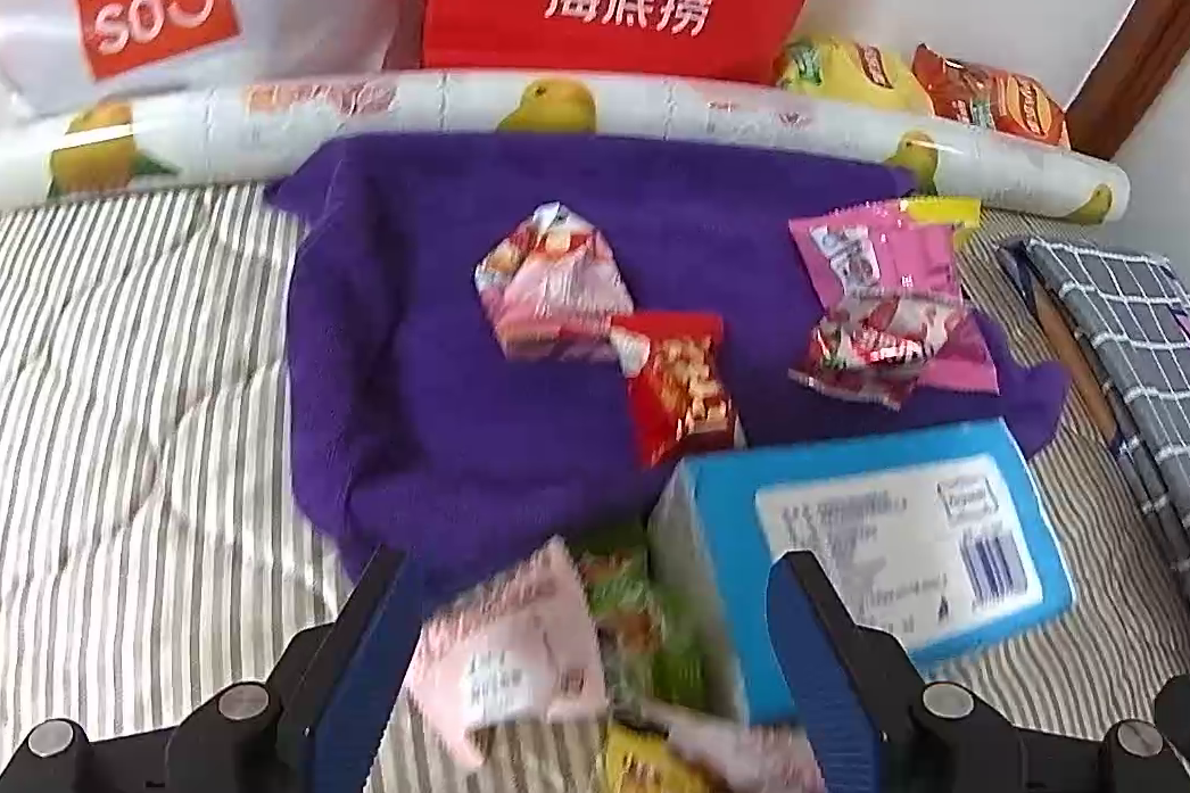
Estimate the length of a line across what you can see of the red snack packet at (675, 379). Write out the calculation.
Physical size ≈ 3.7 cm
Edge pixels: (628, 392), (717, 369)
Apparent size = sqrt((717 - 628)^2 + (392 - 369)^2) = 92 px
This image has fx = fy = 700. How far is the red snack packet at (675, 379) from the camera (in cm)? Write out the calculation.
Depth = focal length * physical size / apparent size = 700 * 3.7 / 92 = 28.2 cm
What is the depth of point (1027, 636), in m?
0.274
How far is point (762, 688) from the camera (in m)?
0.186
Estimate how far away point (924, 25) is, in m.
0.514
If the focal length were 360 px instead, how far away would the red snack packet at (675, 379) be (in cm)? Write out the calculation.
Depth = focal length * physical size / apparent size = 360 * 3.7 / 92 = 14.5 cm
